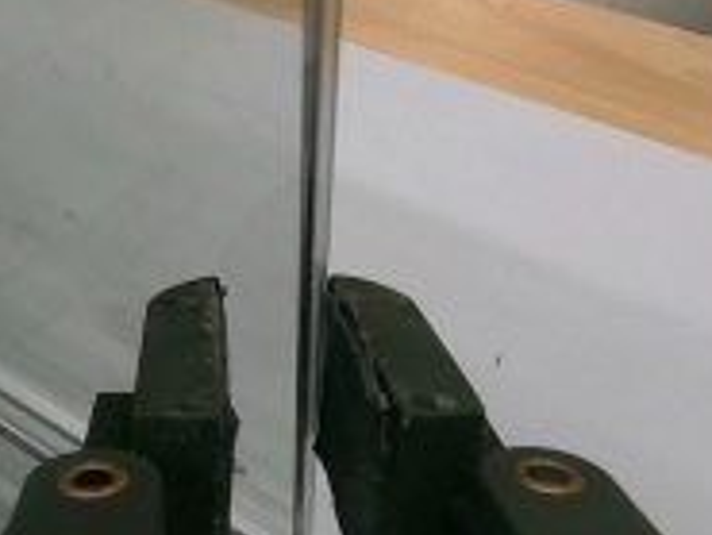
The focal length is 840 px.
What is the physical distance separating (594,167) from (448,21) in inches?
4.87

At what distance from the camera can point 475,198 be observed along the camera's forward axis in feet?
0.88

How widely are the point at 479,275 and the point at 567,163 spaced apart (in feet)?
0.19

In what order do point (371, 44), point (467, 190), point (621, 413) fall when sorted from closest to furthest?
point (621, 413), point (467, 190), point (371, 44)

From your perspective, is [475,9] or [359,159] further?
[475,9]

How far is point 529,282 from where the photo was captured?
0.24 m

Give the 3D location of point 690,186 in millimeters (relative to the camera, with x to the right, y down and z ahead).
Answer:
(99, -24, 272)

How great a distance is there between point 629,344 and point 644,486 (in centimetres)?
4.2

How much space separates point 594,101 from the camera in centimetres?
33.3

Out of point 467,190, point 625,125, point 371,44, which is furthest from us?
point 371,44

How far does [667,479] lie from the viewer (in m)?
0.20

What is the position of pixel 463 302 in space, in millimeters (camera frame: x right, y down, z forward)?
(29, 10, 240)

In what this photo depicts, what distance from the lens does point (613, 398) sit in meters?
0.22

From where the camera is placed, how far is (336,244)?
255 mm

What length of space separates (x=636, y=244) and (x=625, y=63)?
12.1cm

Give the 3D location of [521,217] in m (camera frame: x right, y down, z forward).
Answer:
(0.048, -0.015, 0.264)

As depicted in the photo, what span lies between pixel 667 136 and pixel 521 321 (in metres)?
0.12

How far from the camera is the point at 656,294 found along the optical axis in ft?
0.80

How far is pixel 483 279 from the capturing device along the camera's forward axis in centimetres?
24.6

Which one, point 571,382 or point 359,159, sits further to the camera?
point 359,159

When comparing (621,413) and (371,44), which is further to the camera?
(371,44)

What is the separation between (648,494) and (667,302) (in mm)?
61

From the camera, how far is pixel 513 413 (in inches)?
8.47
